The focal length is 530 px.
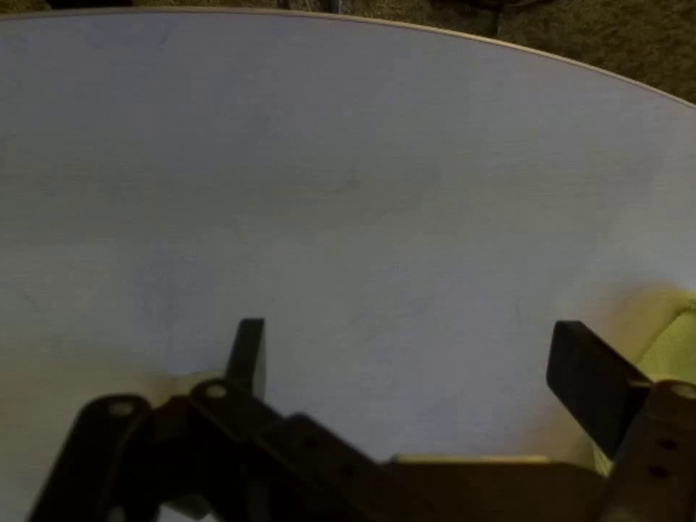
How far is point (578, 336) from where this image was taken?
0.149 m

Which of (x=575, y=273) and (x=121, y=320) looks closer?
(x=121, y=320)

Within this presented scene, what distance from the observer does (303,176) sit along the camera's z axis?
22.3 centimetres

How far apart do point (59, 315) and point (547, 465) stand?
183mm

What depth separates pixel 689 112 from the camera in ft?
0.917

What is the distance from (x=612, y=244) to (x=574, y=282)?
0.028 meters

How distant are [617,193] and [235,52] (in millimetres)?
195

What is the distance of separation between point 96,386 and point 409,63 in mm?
187

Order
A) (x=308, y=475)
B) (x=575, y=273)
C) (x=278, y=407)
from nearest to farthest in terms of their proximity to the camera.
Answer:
(x=308, y=475), (x=278, y=407), (x=575, y=273)

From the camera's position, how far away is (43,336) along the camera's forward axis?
0.202m

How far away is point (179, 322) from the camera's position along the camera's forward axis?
0.216 metres

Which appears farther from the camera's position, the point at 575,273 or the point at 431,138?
the point at 575,273

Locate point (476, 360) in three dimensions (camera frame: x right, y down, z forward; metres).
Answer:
(0.062, 0.048, 0.262)

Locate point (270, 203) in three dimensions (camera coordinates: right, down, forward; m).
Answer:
(-0.033, -0.024, 0.220)

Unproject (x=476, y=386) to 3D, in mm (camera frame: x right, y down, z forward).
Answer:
(62, 61, 264)

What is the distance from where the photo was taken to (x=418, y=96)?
233mm

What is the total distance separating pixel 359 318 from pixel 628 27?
3.665 feet

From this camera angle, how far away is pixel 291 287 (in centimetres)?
22.9

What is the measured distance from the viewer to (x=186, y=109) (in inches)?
8.05

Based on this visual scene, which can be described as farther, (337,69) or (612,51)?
(612,51)

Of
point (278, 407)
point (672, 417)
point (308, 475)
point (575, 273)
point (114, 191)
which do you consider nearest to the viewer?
point (308, 475)

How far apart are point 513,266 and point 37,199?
0.689ft

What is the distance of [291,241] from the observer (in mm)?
226
